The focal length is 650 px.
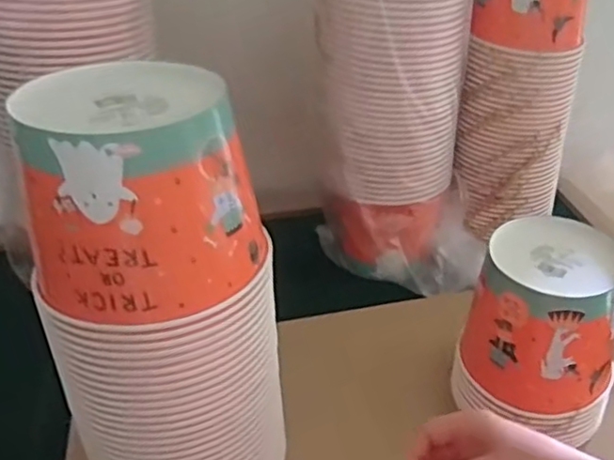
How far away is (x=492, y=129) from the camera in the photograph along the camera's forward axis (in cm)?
80.1

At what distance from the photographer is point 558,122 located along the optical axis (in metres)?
0.801

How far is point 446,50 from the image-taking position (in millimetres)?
713

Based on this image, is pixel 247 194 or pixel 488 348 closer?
pixel 247 194

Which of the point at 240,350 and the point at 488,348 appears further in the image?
the point at 488,348

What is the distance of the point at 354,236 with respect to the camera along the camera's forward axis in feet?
2.762

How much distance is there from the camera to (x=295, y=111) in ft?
3.145

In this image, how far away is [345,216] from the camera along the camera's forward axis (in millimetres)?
827

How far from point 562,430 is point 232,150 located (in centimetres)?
39.4

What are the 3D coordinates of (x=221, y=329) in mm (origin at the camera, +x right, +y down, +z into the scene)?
(-56, 72, 489)

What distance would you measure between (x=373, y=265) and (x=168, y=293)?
1.428 ft

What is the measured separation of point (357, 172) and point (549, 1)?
29.6 cm

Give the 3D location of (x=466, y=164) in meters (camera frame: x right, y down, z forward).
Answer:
(0.215, -0.087, 0.841)

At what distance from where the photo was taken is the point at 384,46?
0.676 metres

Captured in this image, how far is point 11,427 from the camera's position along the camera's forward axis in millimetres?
729

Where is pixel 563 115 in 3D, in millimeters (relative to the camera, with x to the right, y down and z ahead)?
(335, -151, 799)

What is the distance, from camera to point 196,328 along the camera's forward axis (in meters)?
0.478

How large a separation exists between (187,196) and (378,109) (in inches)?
13.33

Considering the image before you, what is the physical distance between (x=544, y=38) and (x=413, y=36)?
0.552 feet

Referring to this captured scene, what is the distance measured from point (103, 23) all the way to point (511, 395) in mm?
509
